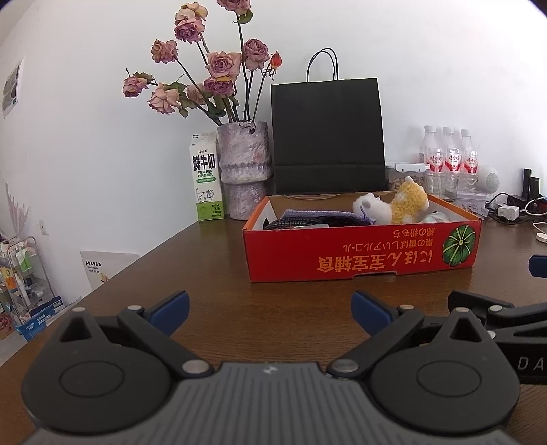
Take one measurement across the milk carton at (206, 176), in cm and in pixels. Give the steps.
True span ≈ 7.1 cm
Endpoints: (192, 178), (219, 175)
Apparent span = √((219 − 192)² + (178 − 175)²) = 27 px
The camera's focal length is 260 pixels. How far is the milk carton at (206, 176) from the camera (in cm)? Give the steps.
Depth = focal length × true span ÷ apparent span = 260 × 7.1 ÷ 27 = 68.4 cm
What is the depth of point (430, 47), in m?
0.482
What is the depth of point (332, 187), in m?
0.567
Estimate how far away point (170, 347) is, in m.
0.066
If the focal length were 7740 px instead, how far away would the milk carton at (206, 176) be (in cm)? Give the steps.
Depth = focal length × true span ÷ apparent span = 7740 × 7.1 ÷ 27 = 2035.3 cm
